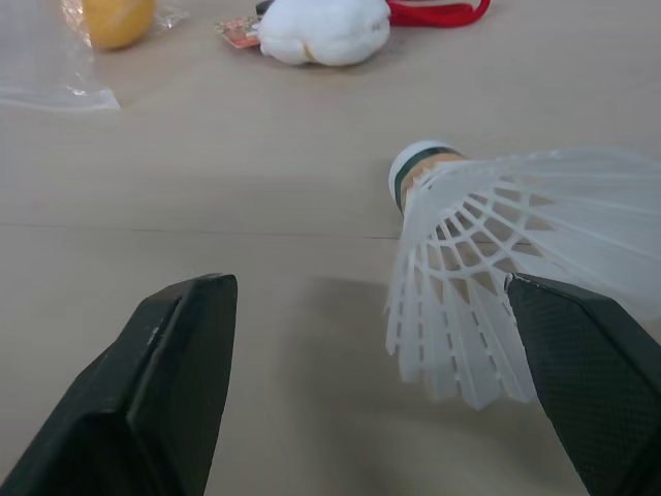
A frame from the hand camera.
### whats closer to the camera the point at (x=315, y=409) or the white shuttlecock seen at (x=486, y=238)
In the comparison between the point at (x=315, y=409) and the white shuttlecock seen at (x=486, y=238), the closer to the camera is the point at (x=315, y=409).

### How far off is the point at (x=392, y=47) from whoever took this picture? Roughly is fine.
The z-distance from the camera to the point at (x=392, y=47) is 243 mm.

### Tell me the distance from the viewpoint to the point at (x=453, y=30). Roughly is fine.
Looking through the camera, the point at (x=453, y=30) is about 247 mm away.

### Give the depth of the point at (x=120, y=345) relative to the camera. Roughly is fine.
The estimated depth of the point at (x=120, y=345) from the camera is 62 mm.

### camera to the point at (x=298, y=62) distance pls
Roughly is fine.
Along the camera's viewing axis, the point at (x=298, y=62) is 243 mm out.

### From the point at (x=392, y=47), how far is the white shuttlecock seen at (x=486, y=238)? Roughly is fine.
The vector from the point at (x=392, y=47) to the white shuttlecock seen at (x=486, y=238) has a length of 164 mm.

